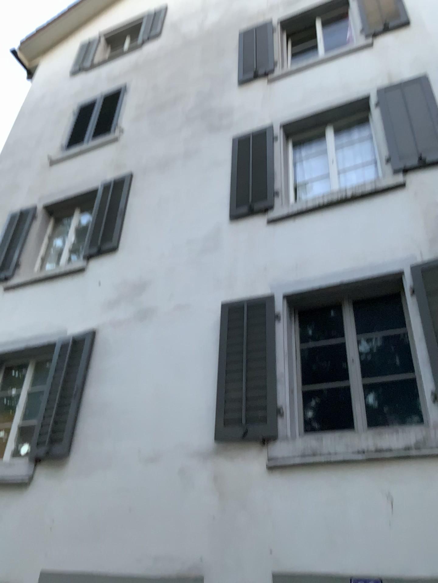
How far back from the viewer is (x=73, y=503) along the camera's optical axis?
4.49 m

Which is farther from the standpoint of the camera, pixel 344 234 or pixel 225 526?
pixel 344 234

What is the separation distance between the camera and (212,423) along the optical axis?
4281 millimetres

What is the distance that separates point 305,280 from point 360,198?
1051 mm

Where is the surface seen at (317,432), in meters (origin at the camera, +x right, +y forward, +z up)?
(0.81, 3.99, -1.20)

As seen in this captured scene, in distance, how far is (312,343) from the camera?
4.53m

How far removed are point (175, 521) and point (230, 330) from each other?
170cm

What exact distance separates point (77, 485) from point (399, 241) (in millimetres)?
3749

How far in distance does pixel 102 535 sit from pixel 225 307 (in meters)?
2.29

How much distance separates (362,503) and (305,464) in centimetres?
48

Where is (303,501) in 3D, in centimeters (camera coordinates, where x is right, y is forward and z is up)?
(63, 361, -159)

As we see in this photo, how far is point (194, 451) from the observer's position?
4242 mm

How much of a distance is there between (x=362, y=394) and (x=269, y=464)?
0.97 m

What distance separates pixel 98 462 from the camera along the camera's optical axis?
4664 mm

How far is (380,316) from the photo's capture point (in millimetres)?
4336

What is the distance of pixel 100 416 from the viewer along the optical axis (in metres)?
4.99

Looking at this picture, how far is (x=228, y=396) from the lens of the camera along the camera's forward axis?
428cm

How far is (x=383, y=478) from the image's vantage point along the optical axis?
3.44 metres

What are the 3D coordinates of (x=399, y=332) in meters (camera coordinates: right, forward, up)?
(1.55, 4.20, -0.40)
